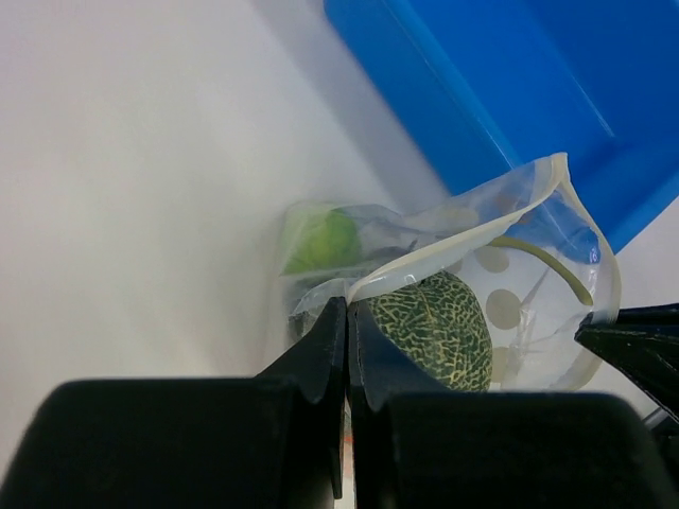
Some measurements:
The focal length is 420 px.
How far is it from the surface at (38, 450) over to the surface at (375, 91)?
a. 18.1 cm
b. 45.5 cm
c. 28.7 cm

b

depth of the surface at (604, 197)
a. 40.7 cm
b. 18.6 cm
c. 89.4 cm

a

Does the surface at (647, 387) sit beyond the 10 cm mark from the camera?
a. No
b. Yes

b

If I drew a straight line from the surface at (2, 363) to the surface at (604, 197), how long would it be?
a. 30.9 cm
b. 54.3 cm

b

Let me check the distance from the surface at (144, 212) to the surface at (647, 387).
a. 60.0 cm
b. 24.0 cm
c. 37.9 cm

c

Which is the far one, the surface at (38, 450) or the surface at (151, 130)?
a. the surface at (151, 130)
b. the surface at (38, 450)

a

